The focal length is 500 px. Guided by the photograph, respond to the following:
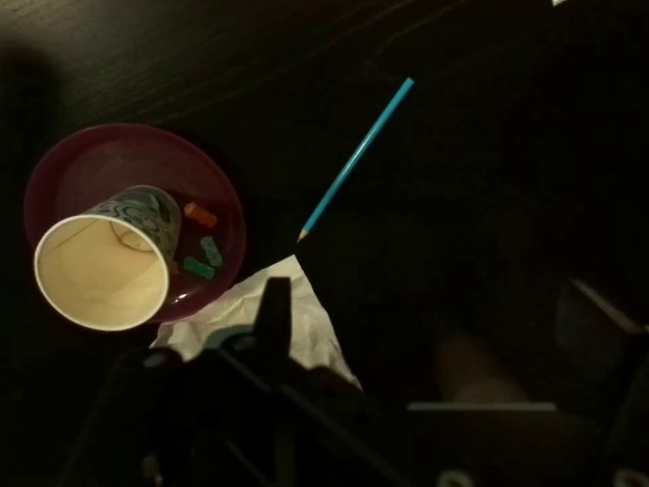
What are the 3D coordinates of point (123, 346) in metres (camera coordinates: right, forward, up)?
(-0.205, 0.506, -0.105)

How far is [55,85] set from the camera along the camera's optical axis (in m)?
0.407

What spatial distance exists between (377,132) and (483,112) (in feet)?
0.305

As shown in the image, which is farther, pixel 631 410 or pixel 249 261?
pixel 249 261

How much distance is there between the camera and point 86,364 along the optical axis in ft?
1.685

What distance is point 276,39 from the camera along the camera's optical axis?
398 mm

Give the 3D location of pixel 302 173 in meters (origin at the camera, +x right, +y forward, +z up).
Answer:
(-0.020, 0.443, 0.063)

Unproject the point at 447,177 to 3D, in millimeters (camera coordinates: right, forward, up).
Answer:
(112, 450, 60)

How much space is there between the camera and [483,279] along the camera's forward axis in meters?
0.494

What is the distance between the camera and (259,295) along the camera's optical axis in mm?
479

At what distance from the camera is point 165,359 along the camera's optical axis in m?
0.107

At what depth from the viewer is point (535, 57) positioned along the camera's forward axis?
411mm

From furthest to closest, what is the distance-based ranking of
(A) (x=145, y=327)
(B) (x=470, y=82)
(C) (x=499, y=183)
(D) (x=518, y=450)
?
1. (A) (x=145, y=327)
2. (C) (x=499, y=183)
3. (B) (x=470, y=82)
4. (D) (x=518, y=450)

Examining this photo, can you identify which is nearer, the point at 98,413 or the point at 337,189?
the point at 98,413

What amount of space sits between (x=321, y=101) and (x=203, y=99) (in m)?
0.098

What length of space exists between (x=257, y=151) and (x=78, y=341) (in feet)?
0.885

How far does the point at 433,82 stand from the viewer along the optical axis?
416mm

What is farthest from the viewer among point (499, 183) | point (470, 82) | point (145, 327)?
point (145, 327)

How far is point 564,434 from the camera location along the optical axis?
0.089m

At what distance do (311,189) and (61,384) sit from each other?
13.27 inches

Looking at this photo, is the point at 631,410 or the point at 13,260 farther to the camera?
the point at 13,260

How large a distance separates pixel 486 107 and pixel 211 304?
1.010 feet

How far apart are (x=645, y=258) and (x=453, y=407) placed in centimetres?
48.9
